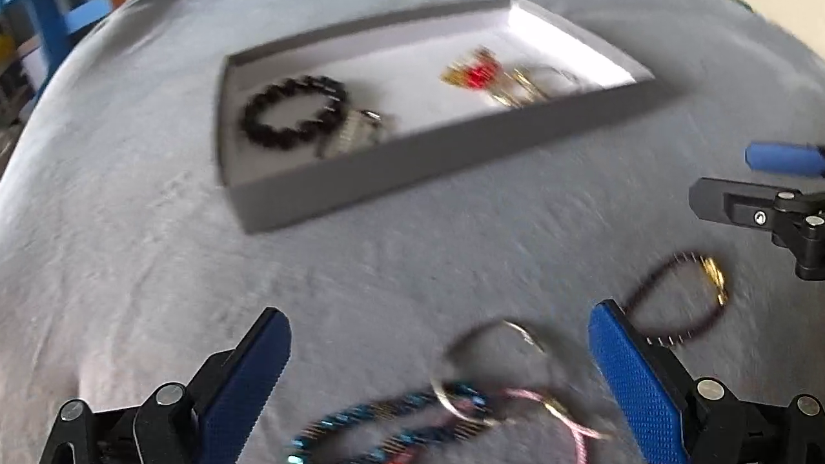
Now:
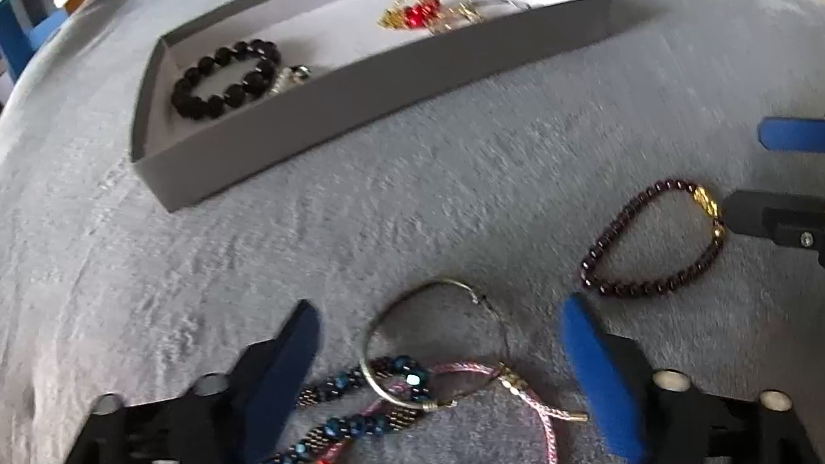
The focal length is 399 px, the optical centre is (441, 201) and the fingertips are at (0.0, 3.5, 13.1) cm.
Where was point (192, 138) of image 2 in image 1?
[278, 175]
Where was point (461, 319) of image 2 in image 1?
[515, 354]
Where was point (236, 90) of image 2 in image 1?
[309, 126]
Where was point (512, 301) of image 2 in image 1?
[556, 343]
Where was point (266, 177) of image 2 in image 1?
[342, 216]
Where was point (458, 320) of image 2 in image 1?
[513, 355]
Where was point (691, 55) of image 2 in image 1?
[713, 135]
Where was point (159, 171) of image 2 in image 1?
[247, 200]
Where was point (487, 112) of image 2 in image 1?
[539, 180]
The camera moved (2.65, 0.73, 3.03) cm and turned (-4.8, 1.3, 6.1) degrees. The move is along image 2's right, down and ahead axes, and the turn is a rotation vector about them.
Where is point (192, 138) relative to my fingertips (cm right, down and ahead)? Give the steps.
In image 1: (278, 175)
Lens distortion: too large to triangulate
Depth ≈ 14.5 cm
Right of the camera ≈ -10.7 cm
Down from the camera ≈ -2.7 cm
From the fingertips = (right, down, depth) − fingertips = (-10.7, -2.7, 14.5) − (0.0, 3.5, 13.1) = (-10.7, -6.2, 1.4) cm
Would closing now pinch that exact spot? no
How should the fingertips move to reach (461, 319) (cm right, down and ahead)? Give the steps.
In image 1: (515, 354)
Lens distortion: too large to triangulate
Depth ≈ 13.0 cm
Right of the camera = (x − centre x) × depth / focal length = (461 − 441) × 13.0 / 399 = 0.7 cm
Down from the camera = (y − centre y) × depth / focal length = (319 − 201) × 13.0 / 399 = 3.8 cm
From the fingertips = (right, down, depth) − fingertips = (0.7, 3.8, 13.0) − (0.0, 3.5, 13.1) = (0.7, 0.3, -0.1) cm
Would closing now pinch that exact spot? yes
